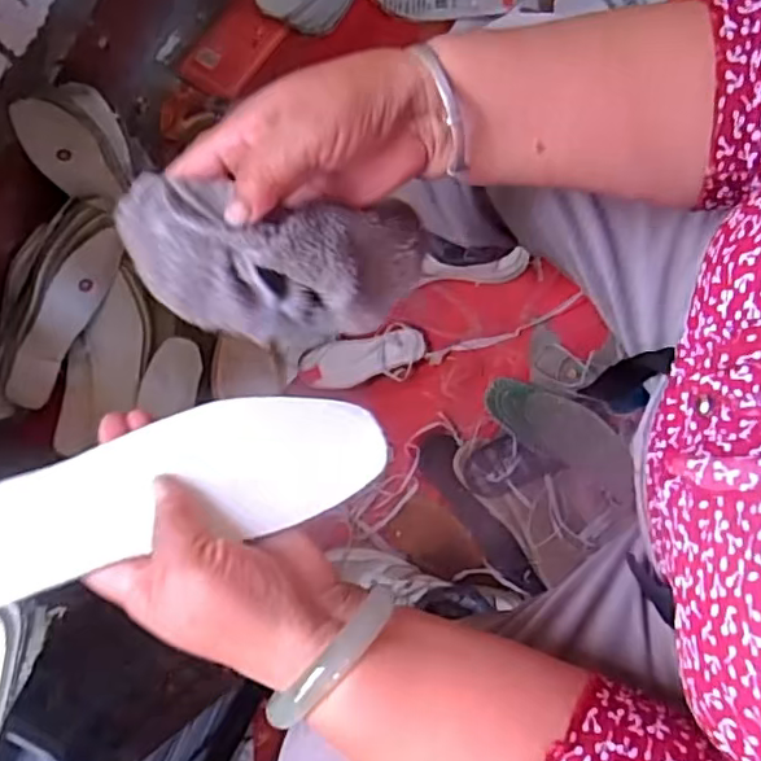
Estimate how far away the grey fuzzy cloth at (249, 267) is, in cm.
35.5
